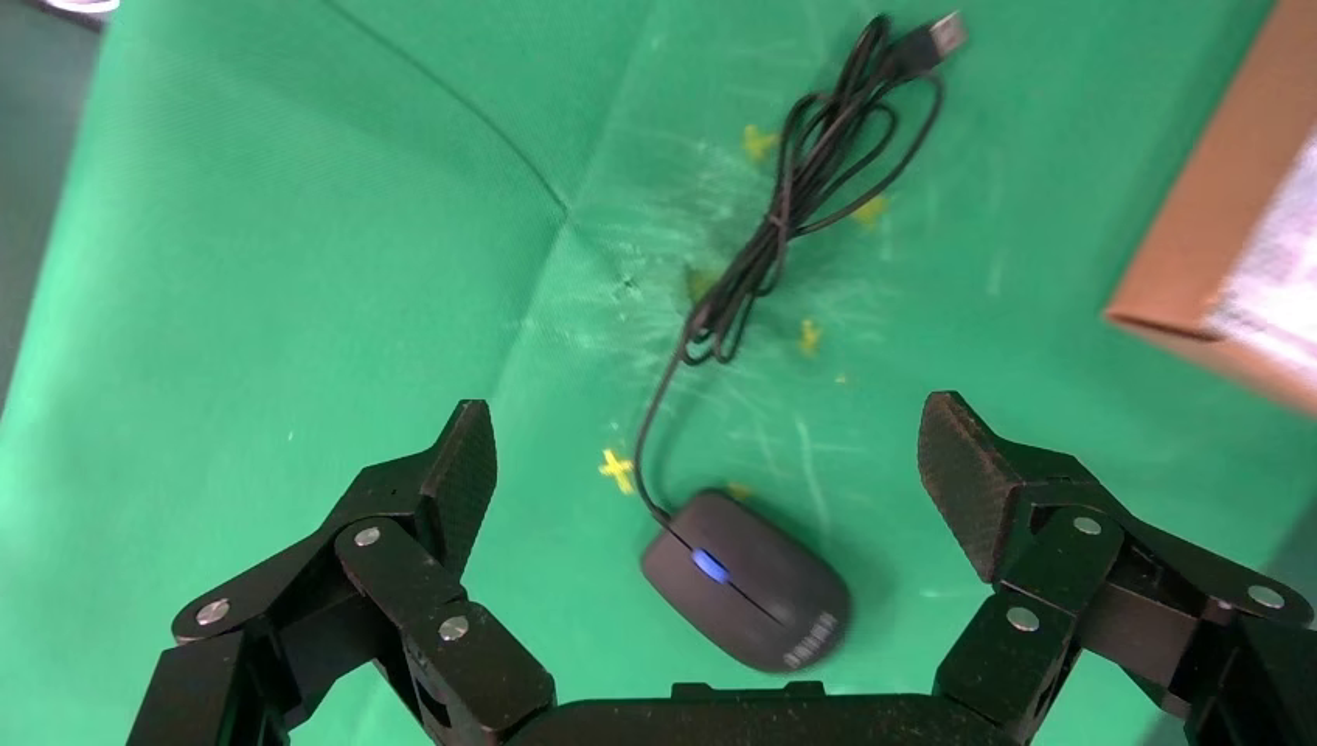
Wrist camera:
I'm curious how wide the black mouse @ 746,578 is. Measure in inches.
2.4

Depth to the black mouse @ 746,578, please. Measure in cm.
30.7

